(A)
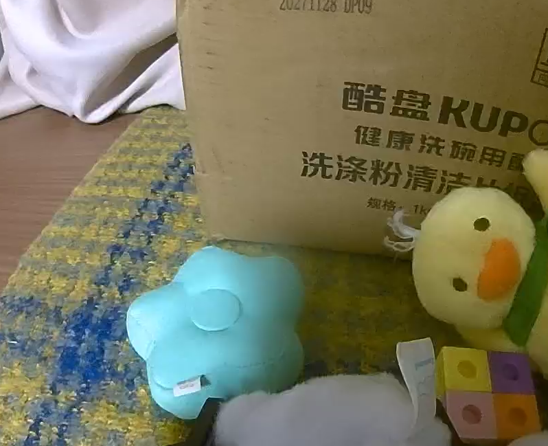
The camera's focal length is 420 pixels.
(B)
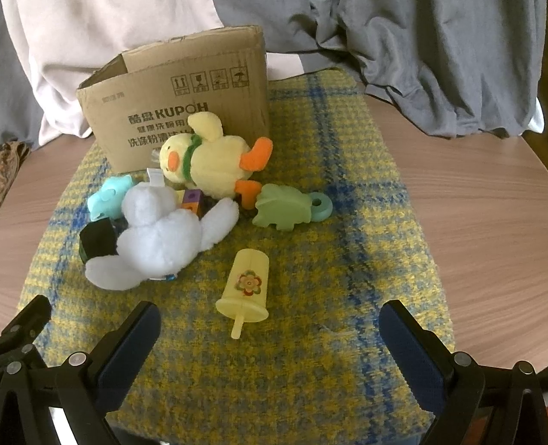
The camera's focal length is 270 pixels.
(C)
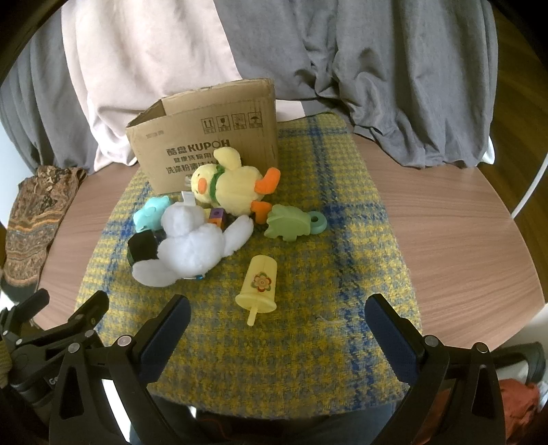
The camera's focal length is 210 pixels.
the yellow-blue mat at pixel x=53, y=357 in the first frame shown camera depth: 0.18 metres
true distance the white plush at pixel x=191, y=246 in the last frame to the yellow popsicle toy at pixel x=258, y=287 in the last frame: 0.09 metres
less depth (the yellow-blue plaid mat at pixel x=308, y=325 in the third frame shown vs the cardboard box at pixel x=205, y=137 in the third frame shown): the yellow-blue plaid mat
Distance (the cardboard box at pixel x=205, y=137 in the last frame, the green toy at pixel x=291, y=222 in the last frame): 0.17 metres
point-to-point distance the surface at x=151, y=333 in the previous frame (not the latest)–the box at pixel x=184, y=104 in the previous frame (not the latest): 0.25 metres
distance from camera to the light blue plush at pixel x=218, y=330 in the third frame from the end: 0.16 metres
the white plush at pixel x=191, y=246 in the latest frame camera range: 0.22 metres
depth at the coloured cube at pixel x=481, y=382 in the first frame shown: 0.14 metres
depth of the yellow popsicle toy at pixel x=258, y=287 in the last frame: 0.21 metres
